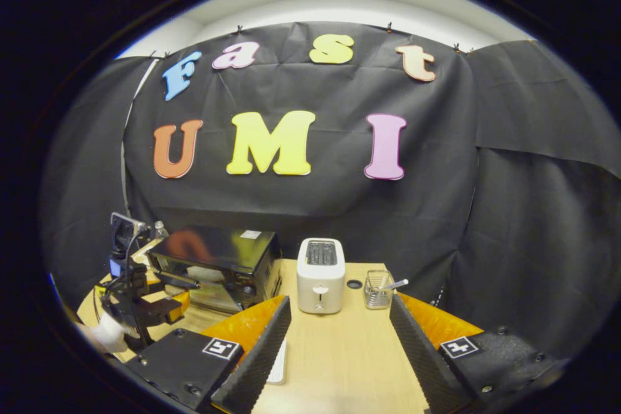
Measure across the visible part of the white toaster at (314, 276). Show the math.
Real size ~ 11.2 cm
Endpoints: (297, 276), (344, 276)
Size in the image = 344 - 297 = 47 px
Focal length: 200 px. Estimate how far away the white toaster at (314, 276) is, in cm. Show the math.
Distance from the camera = focal length * real size / size in the image = 200 * 11.2 / 47 = 47.7 cm
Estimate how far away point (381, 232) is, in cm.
80.9
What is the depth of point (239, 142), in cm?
69.4
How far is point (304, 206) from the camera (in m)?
0.774
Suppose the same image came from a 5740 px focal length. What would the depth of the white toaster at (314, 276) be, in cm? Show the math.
Distance from the camera = focal length * real size / size in the image = 5740 * 11.2 / 47 = 1367.8 cm
